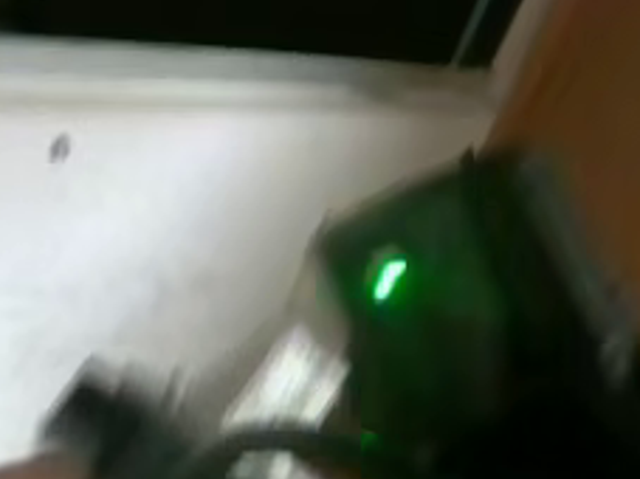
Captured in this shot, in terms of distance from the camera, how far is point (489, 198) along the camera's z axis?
249 millimetres

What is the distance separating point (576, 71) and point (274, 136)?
0.367 meters

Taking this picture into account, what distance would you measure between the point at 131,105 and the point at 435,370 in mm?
502

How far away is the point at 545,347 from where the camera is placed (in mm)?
234

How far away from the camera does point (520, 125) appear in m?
1.062

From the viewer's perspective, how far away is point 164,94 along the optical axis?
28.18 inches

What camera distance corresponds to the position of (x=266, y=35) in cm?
81.7

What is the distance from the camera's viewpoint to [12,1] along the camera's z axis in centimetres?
63.0

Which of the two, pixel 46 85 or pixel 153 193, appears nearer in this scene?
pixel 46 85

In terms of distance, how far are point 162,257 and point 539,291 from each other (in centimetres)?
60.7

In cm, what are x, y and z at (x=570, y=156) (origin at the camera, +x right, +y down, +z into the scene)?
(26.6, -8.7, 102.3)

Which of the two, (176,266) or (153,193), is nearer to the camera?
(153,193)

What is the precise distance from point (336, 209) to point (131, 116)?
0.313 m

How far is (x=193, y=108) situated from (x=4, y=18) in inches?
6.65

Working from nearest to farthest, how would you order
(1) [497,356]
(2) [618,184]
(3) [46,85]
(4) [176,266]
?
1. (1) [497,356]
2. (3) [46,85]
3. (4) [176,266]
4. (2) [618,184]

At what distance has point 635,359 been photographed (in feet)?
0.747

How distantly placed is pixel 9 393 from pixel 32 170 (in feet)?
0.723

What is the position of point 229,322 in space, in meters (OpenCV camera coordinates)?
(-0.094, 0.086, 0.937)

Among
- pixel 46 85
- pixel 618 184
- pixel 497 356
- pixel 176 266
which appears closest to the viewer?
pixel 497 356

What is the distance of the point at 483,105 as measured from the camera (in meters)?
1.054

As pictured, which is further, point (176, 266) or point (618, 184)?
point (618, 184)

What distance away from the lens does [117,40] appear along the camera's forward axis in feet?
2.328

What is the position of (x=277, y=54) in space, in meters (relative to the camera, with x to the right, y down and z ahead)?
(-0.040, -0.165, 0.842)
